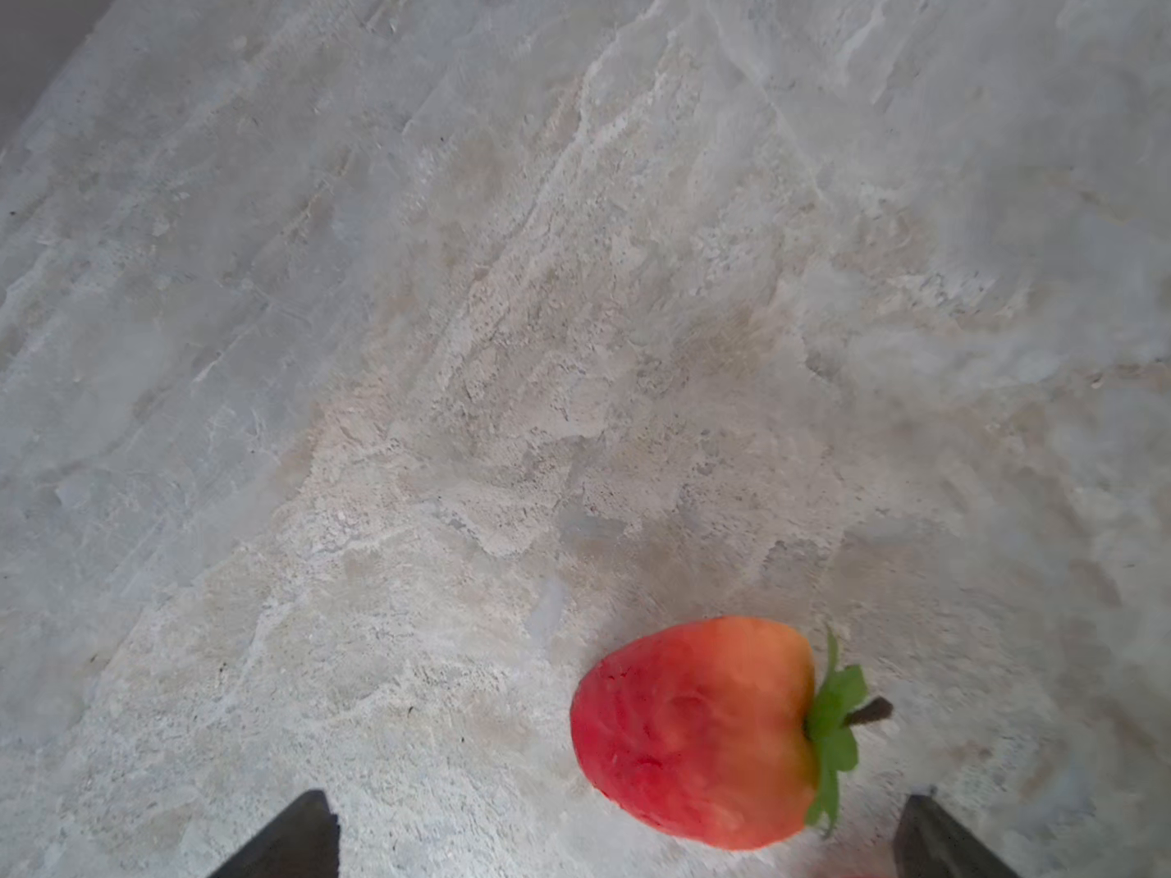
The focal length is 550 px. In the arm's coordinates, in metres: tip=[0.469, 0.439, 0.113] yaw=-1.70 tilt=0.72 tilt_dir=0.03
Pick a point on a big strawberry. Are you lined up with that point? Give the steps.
Big strawberry: pixel (712, 743)
Spot straight below the gripper: (660, 753)
Error right in the image ≈ 0.014 m
Error up in the image ≈ 0.003 m
Image right, in the arm's axes = (cos(yaw), sin(yaw)) = (cos(-1.70), sin(-1.70)) = (-0.129, -0.992)
Image up, in the arm's axes = (-sin(yaw), cos(yaw)) = (0.992, -0.129)
Move = error right * image right + error up * image up = 0.014 * (-0.129, -0.992) + 0.003 * (0.992, -0.129) = (0.001, -0.014) m
Target = tip + move = (0.469, 0.439) + (0.001, -0.014) = (0.470, 0.425) m
Distance to move = sqrt(0.001^2 + (-0.014)^2) = 0.014 m
Lined up (within 0.02 m)? 0.014 < 0.02, so yes
